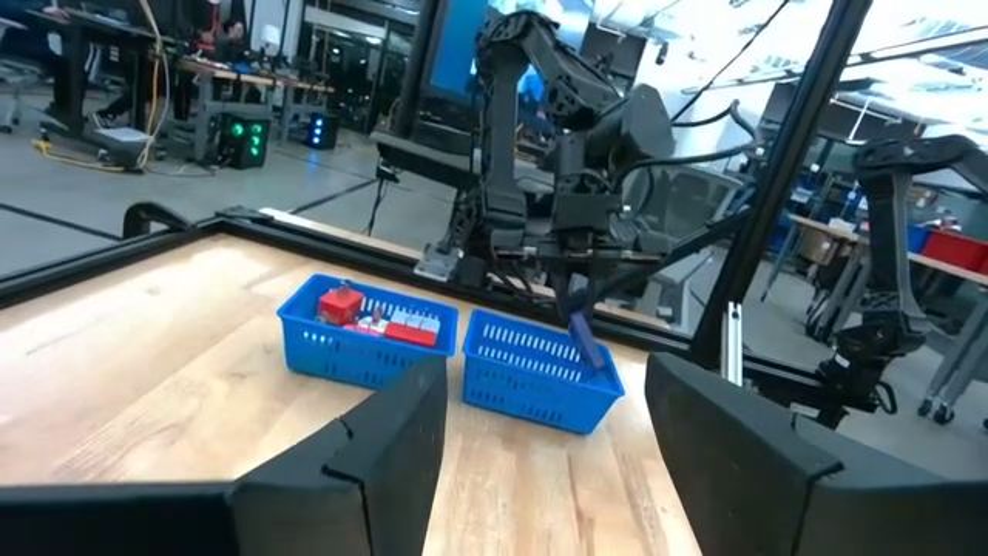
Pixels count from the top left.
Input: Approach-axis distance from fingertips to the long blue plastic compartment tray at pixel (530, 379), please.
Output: 280 mm
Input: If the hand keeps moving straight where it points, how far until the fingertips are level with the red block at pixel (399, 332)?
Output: 301 mm
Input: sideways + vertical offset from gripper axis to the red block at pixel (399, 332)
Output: 98 mm left and 135 mm down
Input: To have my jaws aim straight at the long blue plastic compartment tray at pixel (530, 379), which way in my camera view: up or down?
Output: down
